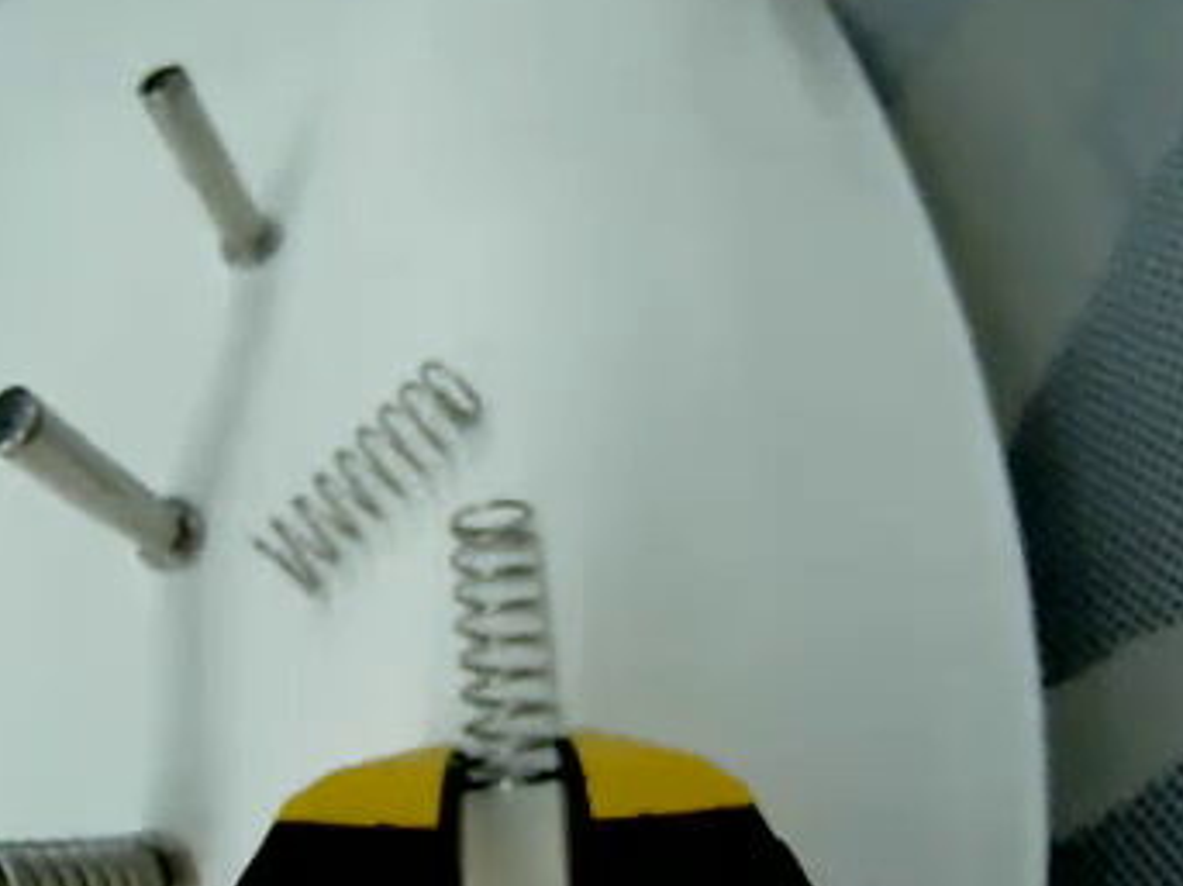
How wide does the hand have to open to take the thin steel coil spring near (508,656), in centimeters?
1.6 cm
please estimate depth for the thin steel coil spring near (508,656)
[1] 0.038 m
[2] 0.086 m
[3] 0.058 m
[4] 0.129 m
[4]
